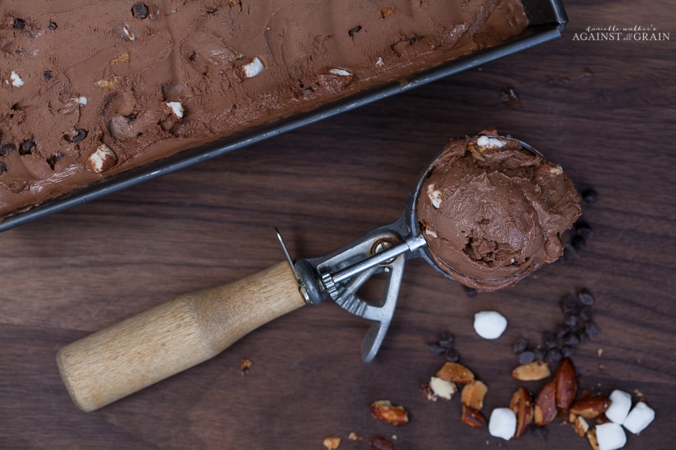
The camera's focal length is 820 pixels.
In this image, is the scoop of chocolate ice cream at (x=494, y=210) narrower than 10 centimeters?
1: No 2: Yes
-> 2
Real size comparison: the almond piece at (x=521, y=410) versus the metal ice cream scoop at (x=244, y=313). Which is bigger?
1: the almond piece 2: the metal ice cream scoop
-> 2
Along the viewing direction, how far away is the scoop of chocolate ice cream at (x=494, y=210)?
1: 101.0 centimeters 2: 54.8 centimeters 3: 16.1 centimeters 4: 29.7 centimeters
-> 4
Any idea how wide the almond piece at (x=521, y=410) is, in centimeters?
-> 0.9 centimeters
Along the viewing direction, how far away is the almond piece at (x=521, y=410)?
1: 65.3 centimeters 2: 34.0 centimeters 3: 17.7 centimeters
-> 2
